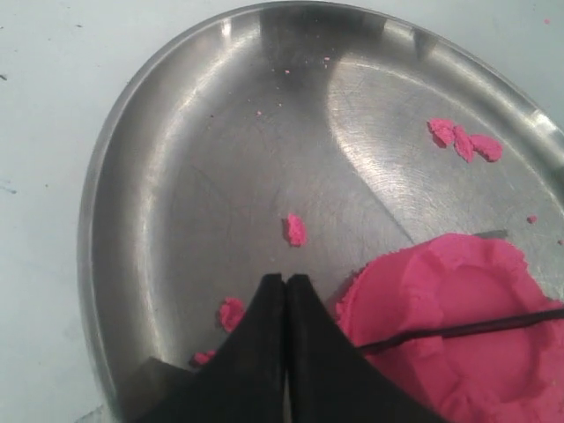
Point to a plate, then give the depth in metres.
(195, 176), 0.16 m
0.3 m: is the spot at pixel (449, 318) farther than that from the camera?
Nope.
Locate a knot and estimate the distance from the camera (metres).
There isn't a knot in this view.
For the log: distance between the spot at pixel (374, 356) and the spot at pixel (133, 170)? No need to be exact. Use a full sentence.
The segment joining the spot at pixel (374, 356) and the spot at pixel (133, 170) has a length of 0.10 m.
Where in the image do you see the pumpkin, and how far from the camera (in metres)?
I don't see the pumpkin anywhere in the frame.
